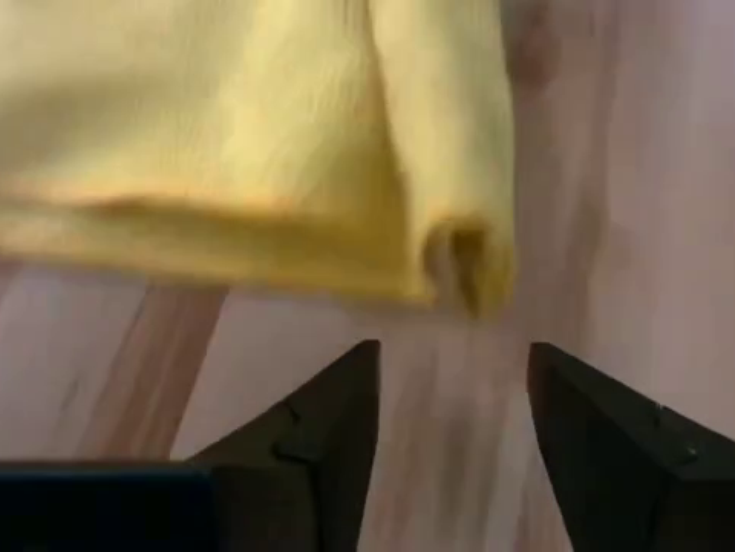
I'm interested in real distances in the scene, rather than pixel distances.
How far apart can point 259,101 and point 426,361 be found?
78 millimetres

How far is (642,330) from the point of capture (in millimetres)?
142

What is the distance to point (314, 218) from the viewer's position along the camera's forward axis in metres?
0.121

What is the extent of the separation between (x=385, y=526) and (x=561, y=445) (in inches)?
2.11

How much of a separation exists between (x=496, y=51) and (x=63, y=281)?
0.123m

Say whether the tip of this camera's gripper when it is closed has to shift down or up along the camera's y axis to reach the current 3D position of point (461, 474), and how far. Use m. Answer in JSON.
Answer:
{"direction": "down", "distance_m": 0.030}

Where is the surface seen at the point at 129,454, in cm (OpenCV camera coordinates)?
(-5.1, 3.8, 11.1)

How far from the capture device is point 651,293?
0.475 ft

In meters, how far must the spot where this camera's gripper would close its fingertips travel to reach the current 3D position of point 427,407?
0.023

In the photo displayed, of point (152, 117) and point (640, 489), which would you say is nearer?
point (640, 489)

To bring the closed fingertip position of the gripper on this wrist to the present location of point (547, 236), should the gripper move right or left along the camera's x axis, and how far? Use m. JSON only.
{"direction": "right", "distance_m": 0.032}

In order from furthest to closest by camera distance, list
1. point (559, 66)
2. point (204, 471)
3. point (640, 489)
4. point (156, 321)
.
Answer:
point (559, 66)
point (156, 321)
point (640, 489)
point (204, 471)

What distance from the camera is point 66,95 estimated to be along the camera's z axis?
0.400 feet

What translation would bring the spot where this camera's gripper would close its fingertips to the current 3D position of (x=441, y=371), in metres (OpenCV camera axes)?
(-0.002, 0.005, 0.020)

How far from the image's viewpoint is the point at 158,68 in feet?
0.420

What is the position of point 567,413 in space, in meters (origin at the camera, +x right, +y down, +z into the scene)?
(0.034, 0.023, 0.081)

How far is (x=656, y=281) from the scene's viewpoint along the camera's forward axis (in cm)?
14.6

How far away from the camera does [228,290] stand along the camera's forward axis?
0.401 feet

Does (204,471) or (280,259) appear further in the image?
(280,259)

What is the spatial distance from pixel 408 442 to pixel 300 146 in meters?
0.077

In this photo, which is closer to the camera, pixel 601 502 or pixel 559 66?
pixel 601 502

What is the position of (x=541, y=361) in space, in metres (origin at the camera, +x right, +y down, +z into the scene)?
(0.034, 0.017, 0.094)

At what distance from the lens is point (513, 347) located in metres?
0.133

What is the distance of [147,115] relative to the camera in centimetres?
12.5

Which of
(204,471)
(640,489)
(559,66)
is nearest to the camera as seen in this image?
(204,471)

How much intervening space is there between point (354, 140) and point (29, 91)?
0.074m

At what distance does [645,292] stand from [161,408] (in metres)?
0.137
